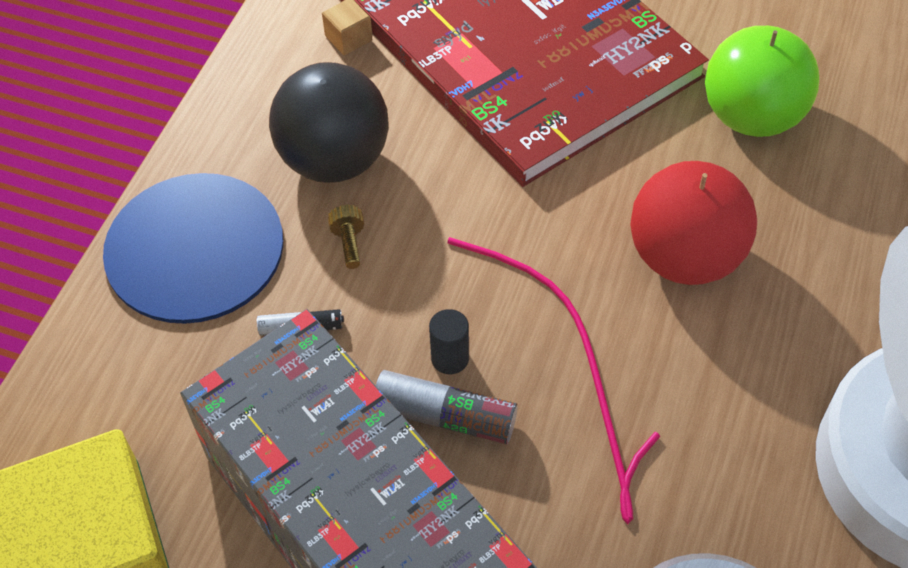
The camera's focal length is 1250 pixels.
The distance from the camera to the coaster at (x=193, y=248) is 689 mm.
The battery at (x=449, y=407) lies at roughly 614 mm from the camera.
Depth-wise, point (x=47, y=59) exceeds the block at (x=347, y=26) by 849 mm.
The picture puts the ball at (x=328, y=122) at a depth of 666 mm.
Along the camera's viewing axis, point (x=515, y=62) is 747 mm out.
The real-world distance between point (x=515, y=62) and the ball at (x=328, y=122) is approximately 139 mm.
